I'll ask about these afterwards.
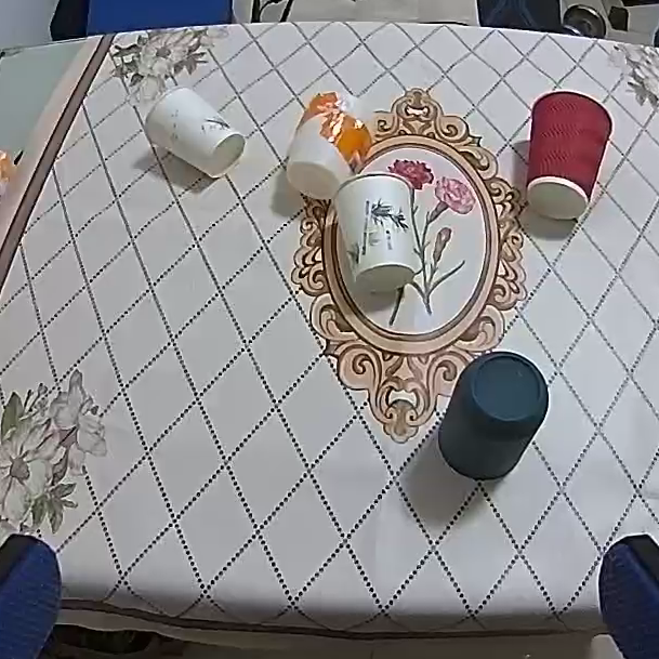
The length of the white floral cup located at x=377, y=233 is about 0.108 metres.
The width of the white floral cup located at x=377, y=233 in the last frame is 0.063 metres.
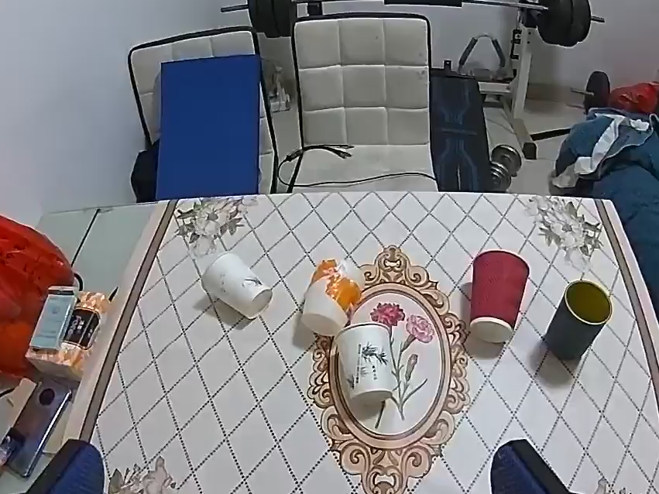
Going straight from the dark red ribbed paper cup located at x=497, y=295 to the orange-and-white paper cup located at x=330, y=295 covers 0.226 metres.
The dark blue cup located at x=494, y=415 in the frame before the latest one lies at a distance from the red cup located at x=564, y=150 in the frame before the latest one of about 0.301 metres.
